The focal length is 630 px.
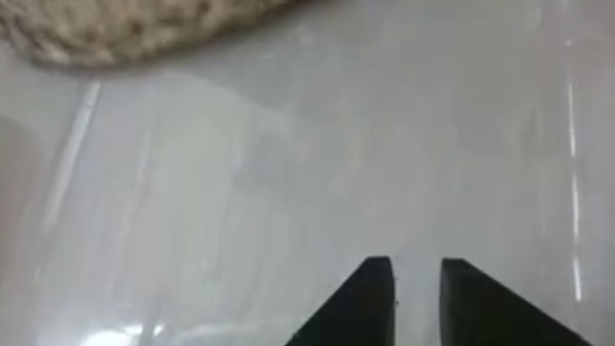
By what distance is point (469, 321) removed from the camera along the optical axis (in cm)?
8.3

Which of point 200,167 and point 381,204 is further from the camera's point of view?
point 200,167

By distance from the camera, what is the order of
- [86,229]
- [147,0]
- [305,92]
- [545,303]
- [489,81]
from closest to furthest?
1. [545,303]
2. [489,81]
3. [305,92]
4. [86,229]
5. [147,0]

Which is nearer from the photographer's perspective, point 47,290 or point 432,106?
point 432,106

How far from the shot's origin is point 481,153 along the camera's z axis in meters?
0.127

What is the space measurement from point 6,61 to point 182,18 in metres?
0.100

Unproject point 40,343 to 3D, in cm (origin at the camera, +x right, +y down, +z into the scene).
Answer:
(-7.2, 4.6, 17.6)

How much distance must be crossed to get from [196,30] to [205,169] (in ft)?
0.162

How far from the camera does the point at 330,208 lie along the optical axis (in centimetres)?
14.1

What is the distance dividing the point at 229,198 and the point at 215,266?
0.017 m

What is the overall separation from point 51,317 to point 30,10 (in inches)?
5.24

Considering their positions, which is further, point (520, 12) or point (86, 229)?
point (86, 229)

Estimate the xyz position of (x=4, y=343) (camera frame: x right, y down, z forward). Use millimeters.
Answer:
(-85, 48, 184)

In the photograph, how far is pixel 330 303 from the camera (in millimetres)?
85

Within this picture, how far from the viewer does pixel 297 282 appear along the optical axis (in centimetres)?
13.7

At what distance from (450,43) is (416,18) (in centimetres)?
1.3

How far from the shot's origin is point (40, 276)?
0.189m

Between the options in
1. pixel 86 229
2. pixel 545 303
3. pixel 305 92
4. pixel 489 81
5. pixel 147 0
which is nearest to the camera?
pixel 545 303

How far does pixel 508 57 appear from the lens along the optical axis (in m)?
0.133

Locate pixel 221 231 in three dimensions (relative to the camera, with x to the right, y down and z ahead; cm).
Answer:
(-2.0, 1.4, 15.5)

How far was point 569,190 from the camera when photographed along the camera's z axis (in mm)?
113

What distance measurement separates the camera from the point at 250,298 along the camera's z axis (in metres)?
0.142
